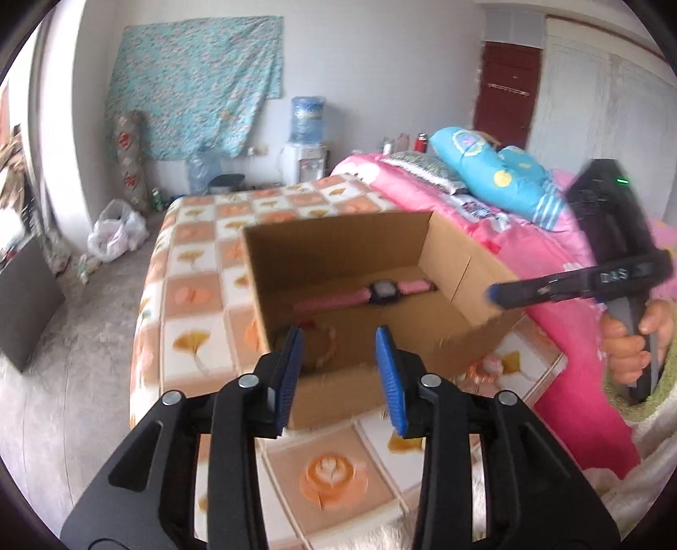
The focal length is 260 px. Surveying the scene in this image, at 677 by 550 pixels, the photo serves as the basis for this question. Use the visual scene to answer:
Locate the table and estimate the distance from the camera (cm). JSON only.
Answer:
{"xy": [191, 296], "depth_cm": 34.3}

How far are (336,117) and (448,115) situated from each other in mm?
1412

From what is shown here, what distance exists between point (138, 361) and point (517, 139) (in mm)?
3269

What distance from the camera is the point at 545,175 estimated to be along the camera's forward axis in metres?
0.900

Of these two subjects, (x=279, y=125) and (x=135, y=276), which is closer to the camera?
(x=135, y=276)

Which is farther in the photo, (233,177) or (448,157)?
(233,177)

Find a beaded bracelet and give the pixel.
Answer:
[326,339]

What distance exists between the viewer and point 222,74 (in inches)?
52.37

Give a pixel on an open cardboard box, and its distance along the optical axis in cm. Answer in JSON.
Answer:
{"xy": [461, 270], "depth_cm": 36.3}

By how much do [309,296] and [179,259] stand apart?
256 millimetres

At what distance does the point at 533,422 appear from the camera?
0.051 m

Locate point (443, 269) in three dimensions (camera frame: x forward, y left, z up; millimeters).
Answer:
(401, -168, 0)

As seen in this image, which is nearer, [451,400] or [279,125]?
[451,400]

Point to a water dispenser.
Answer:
(305, 156)

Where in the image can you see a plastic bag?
(114, 232)

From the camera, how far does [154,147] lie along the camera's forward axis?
138.8cm

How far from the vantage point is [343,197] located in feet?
2.249

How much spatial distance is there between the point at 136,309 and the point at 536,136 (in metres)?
3.510

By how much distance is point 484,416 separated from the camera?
6.2 centimetres

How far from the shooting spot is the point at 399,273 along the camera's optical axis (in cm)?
44.0

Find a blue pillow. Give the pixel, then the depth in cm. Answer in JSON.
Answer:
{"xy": [499, 177], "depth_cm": 66.0}

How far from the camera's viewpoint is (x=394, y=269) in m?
0.445

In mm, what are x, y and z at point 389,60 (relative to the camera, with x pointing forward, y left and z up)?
(1757, -445, 1891)
